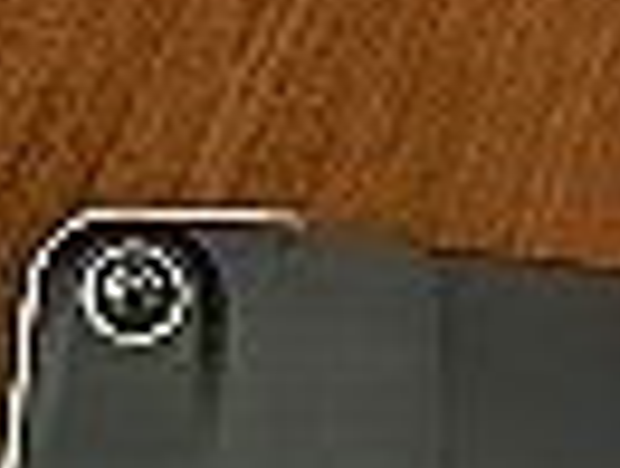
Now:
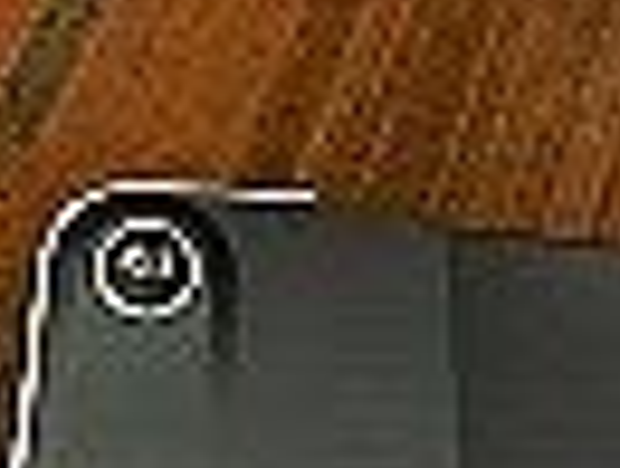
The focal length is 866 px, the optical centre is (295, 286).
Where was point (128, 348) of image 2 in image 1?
[117, 373]
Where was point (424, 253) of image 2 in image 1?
[414, 276]
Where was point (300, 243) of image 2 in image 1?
[289, 269]
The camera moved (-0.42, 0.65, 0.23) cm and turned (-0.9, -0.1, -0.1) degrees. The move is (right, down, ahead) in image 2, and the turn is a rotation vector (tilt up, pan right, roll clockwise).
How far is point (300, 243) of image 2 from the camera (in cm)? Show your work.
In image 1: (289, 269)
Lens distortion: small
With the camera's turn undone = (289, 269) rotated by (0.9, 0.1, 0.1) degrees = (291, 255)
Disparity in y = 255 - 243 = 12 px
Pixels from centre = 255 - 286 = -31 px
Depth = (focal length * move down - pixels from centre * move ahead) / disparity = (866 * 0.65 - (-31) * 0.23) / 12 = (562.9 - (-7.13)) / 12 = 570.03 / 12 = 47.5 cm
